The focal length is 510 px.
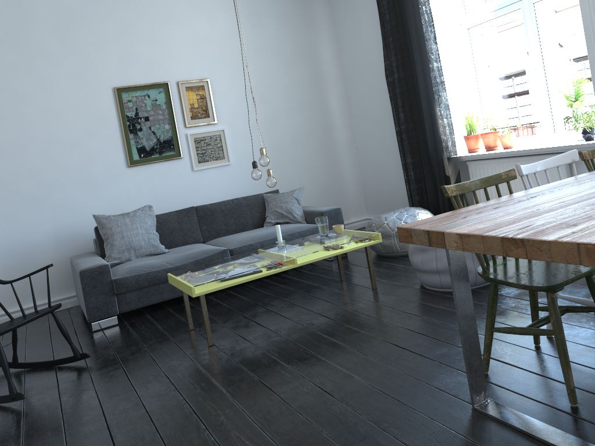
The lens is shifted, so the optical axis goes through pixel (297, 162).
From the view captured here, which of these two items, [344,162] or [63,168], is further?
[344,162]

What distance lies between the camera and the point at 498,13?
483 centimetres

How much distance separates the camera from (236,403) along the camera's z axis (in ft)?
7.59

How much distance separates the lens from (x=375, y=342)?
273 centimetres

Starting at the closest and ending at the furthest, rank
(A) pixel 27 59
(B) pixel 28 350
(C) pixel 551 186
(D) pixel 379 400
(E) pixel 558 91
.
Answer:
1. (D) pixel 379 400
2. (C) pixel 551 186
3. (B) pixel 28 350
4. (E) pixel 558 91
5. (A) pixel 27 59

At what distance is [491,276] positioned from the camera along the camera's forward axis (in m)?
2.07

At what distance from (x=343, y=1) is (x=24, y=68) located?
140 inches

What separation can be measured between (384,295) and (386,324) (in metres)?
0.54

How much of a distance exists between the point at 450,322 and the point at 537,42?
288 centimetres

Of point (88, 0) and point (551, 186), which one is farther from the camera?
point (88, 0)

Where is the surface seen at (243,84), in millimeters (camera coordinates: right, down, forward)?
(-608, -877, 5785)

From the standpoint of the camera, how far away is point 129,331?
3702 mm

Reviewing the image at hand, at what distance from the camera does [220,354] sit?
295cm

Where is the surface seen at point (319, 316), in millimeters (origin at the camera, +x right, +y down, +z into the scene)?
(142, 1003, 3326)

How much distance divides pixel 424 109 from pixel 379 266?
1661 millimetres

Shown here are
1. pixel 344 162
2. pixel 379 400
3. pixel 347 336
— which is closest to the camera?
pixel 379 400

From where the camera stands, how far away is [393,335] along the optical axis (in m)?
2.79

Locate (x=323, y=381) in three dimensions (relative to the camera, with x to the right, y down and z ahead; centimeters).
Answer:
(12, 102, 238)

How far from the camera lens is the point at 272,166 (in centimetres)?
589

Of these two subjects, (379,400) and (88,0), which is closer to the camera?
(379,400)

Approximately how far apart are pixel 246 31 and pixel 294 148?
1456 millimetres

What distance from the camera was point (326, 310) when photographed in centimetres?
342

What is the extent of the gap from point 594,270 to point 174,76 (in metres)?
4.44
